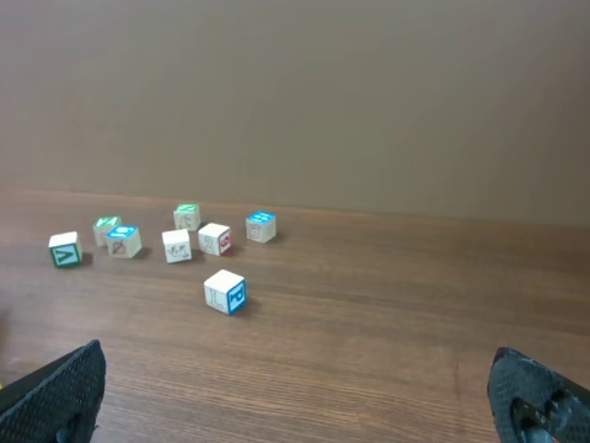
Side to side, the width of the blue-faced cube seen at (225,284) is about 0.04 m.
From the lens, the pale cube seen at (173,238) is about 0.49 m away.
The camera sees the blue-faced cube seen at (225,284) at a depth of 0.40 m.
